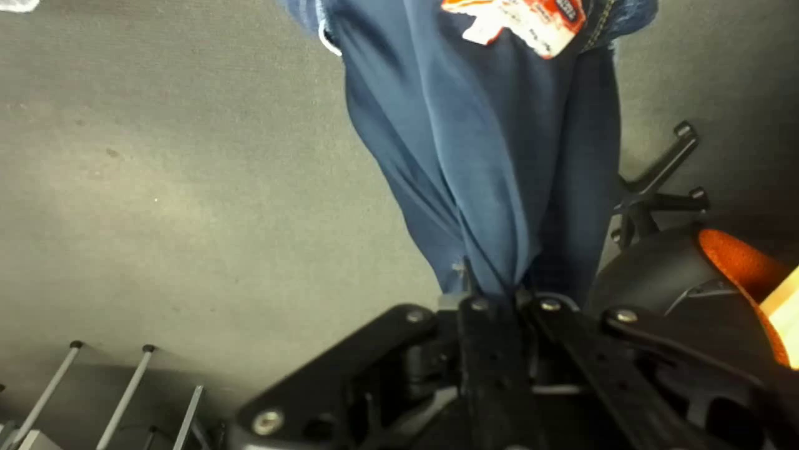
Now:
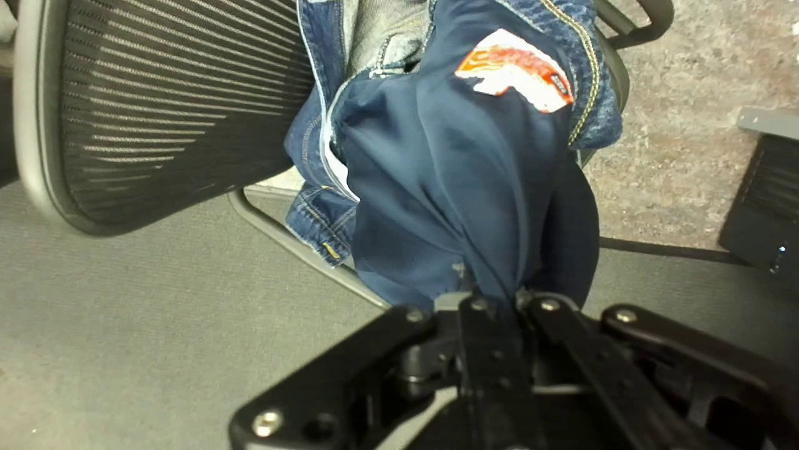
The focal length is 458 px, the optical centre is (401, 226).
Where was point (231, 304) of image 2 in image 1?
[291, 79]
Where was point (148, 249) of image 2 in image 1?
[207, 30]
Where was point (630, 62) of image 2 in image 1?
out of view
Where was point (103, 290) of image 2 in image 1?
[179, 74]
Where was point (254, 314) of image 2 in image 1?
[313, 87]
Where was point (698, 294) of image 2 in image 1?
[755, 27]
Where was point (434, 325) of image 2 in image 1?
on the gripper
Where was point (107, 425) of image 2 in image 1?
[212, 194]
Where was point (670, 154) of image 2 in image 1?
out of view
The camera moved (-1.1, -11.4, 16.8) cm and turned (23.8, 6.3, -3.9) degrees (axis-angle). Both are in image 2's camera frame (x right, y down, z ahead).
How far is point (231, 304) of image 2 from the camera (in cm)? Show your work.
Same point in image 1: (291, 79)
Lens distortion: small
Corrected for the turn = (291, 79) rotated by (-23.8, -6.3, 3.9) degrees = (246, 264)
Disparity in y = 264 - 304 = -40 px
Pixels from centre = 264 - 226 = 38 px
Depth = (focal length × move down - pixels from centre × move ahead) / disparity = (458 × (-11.4) - 38 × 16.8) / (-40) = (-5221.2 - 638.4) / (-40) = -5859.6 / (-40) = 146.5 cm
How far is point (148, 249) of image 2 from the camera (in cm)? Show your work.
Same point in image 1: (207, 30)
Lens distortion: small
Corrected for the turn = (207, 30) rotated by (-23.8, -6.3, 3.9) degrees = (172, 213)
Disparity in y = 213 - 249 = -36 px
Pixels from centre = 213 - 226 = -13 px
Depth = (focal length × move down - pixels from centre × move ahead) / disparity = (458 × (-11.4) - (-13) × 16.8) / (-36) = (-5221.2 - (-218.4)) / (-36) = -5002.8 / (-36) = 139.0 cm
